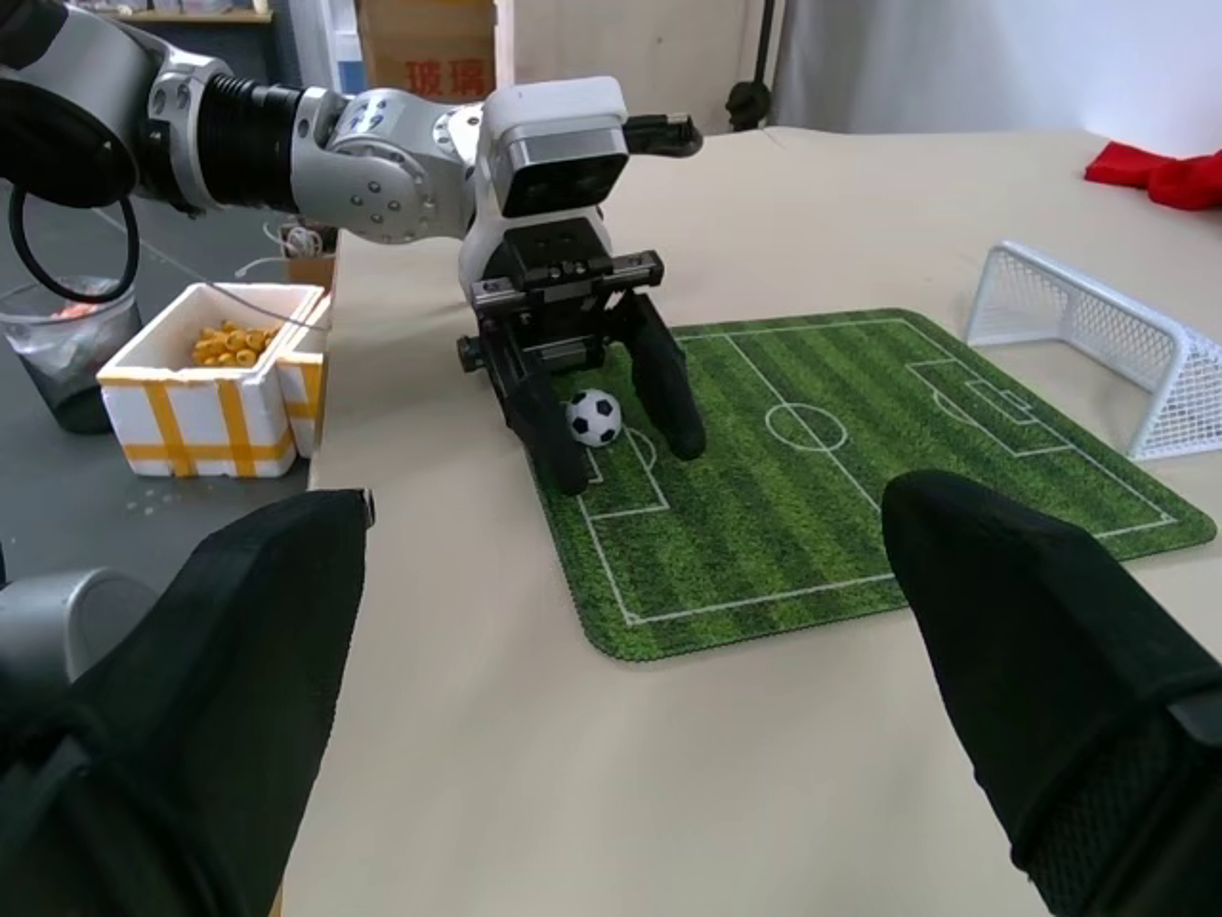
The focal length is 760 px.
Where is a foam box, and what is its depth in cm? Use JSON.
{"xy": [184, 419], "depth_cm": 147.3}
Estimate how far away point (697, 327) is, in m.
0.39
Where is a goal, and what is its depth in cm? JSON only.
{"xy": [1020, 304], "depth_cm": 42.9}
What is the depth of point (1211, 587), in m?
0.25
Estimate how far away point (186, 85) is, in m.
0.32
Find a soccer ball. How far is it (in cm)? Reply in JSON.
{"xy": [592, 411], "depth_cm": 29.1}
